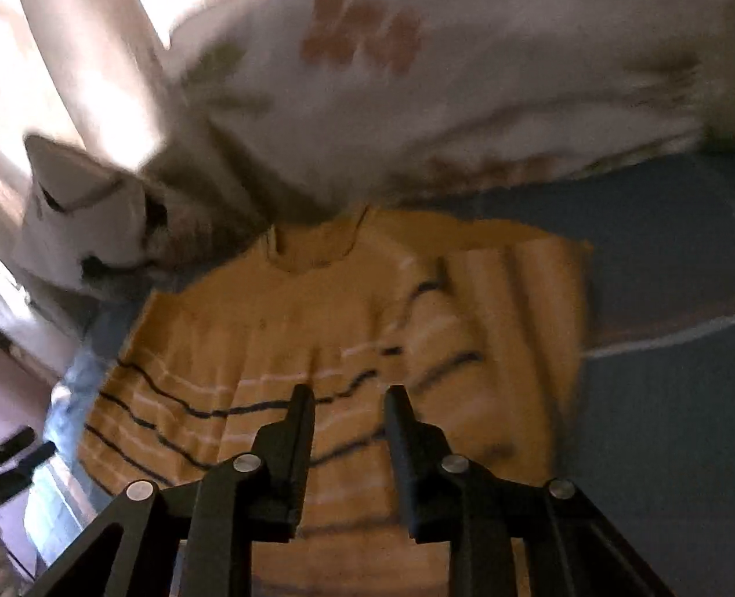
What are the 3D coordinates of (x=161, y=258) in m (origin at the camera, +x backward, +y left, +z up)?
(-0.416, 0.271, 0.053)

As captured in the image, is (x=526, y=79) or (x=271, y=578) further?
(x=526, y=79)

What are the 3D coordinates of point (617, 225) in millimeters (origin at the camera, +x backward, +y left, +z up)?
(-199, -173, 50)

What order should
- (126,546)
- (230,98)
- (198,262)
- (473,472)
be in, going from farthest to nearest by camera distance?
(198,262) → (230,98) → (473,472) → (126,546)

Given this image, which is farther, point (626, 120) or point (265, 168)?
point (265, 168)

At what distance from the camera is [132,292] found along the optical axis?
0.470 meters

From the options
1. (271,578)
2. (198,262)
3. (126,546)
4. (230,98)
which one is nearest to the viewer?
(126,546)

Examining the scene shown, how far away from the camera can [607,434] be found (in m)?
0.134

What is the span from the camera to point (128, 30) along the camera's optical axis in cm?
21.8

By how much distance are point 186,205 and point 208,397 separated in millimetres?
262

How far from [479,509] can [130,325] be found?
516 millimetres

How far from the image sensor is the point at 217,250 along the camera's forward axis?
441mm

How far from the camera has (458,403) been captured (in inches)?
6.22

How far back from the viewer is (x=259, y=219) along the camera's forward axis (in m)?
0.444

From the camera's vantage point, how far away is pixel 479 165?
0.871ft

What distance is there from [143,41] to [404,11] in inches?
10.15

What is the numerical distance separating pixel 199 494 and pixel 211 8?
325 millimetres

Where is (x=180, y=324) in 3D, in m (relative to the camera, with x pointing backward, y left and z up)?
(-0.325, 0.188, -0.027)

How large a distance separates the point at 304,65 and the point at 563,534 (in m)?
0.276

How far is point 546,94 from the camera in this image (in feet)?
0.648

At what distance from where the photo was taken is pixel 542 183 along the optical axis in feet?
0.850

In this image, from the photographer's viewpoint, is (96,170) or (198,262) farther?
(198,262)

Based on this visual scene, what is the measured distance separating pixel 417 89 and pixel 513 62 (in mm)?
71
